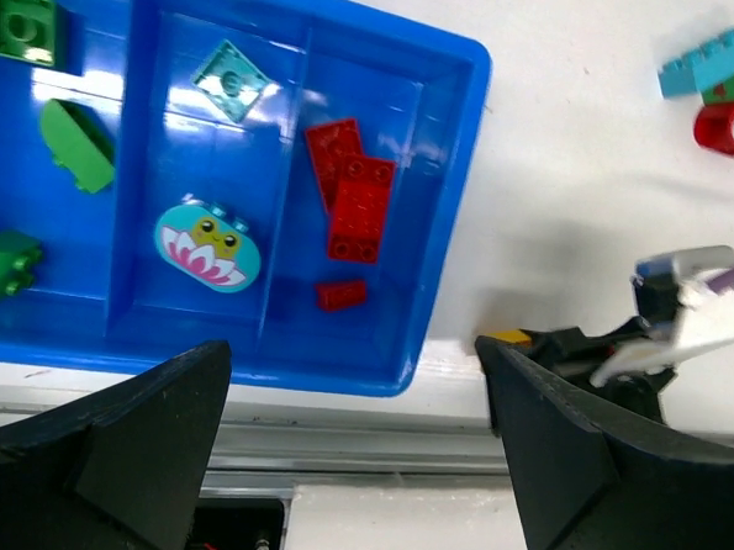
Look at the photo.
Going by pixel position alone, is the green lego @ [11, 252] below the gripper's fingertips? No
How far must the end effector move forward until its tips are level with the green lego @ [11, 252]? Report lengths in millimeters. 104 millimeters
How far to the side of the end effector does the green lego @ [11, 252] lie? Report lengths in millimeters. Left: 196 millimeters
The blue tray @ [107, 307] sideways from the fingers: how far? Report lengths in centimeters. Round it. Left: 14 centimeters
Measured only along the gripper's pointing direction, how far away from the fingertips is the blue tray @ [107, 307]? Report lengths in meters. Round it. 0.08 meters
